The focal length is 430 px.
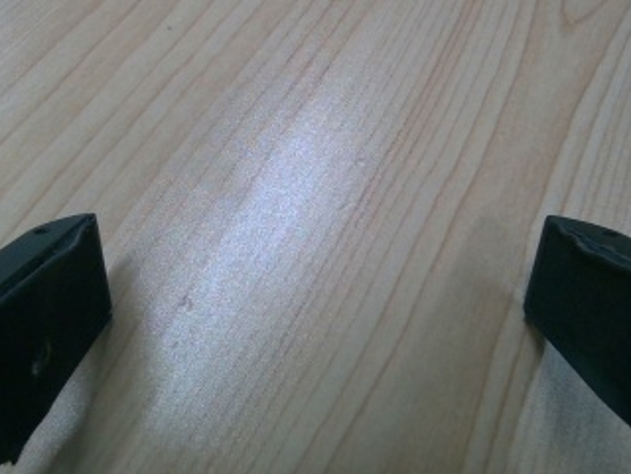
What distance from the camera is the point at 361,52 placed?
12.7 centimetres

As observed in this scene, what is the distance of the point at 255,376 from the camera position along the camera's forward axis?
91 millimetres

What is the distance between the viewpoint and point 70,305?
70 millimetres

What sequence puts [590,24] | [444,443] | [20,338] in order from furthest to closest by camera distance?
[590,24], [444,443], [20,338]

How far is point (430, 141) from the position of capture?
0.382ft

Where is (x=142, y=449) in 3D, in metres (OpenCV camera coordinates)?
(-0.035, 0.043, 0.084)

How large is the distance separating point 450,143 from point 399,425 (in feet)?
0.236

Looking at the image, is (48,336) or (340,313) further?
(340,313)

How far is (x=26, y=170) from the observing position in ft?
0.346

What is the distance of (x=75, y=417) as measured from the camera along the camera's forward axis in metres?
0.085

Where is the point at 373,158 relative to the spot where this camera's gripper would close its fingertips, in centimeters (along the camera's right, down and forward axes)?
(1.2, -2.2, 0.1)

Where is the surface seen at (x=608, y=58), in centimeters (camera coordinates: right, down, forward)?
(8.7, -5.3, 13.2)

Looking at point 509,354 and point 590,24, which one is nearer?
point 509,354

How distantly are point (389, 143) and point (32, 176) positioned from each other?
0.306 ft

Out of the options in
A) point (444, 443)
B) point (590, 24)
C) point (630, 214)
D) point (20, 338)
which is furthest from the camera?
point (590, 24)

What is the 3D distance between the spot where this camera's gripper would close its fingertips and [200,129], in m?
0.046

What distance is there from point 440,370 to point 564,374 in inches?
1.06

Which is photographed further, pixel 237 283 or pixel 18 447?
pixel 237 283

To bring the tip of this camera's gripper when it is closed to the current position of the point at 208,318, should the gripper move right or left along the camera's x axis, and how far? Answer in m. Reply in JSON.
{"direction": "left", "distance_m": 0.027}

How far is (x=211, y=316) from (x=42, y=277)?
39 mm

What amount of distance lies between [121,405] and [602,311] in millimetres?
91

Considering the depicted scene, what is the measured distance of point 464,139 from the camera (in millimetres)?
117

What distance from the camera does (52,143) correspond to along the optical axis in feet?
0.358

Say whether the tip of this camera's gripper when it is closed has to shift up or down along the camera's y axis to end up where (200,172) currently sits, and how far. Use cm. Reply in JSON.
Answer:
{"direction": "up", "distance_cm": 1.8}

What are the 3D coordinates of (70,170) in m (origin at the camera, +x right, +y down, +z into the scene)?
(-0.063, -0.017, 0.106)

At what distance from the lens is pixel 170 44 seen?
4.89 inches
